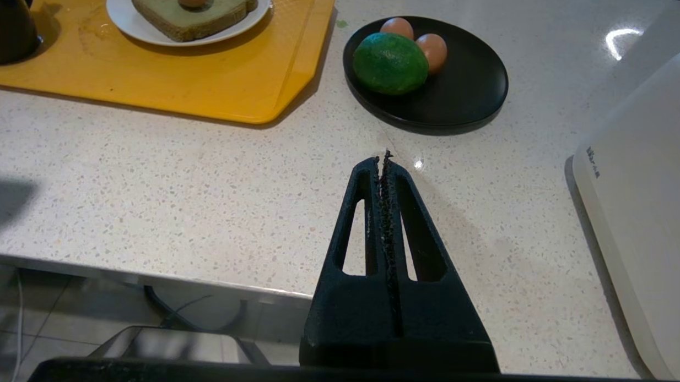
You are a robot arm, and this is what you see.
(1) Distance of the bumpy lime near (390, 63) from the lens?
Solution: About 0.364 m.
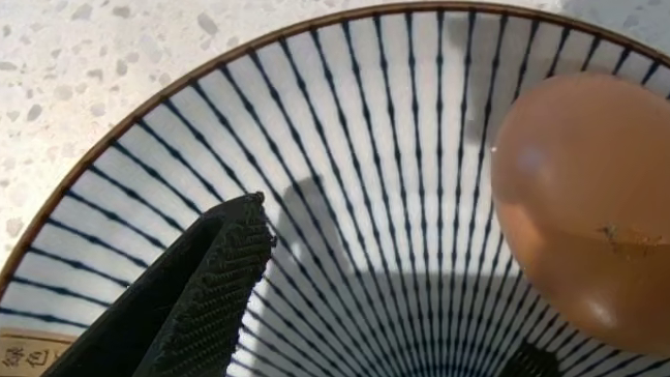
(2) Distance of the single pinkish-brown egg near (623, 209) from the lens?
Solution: About 0.108 m.
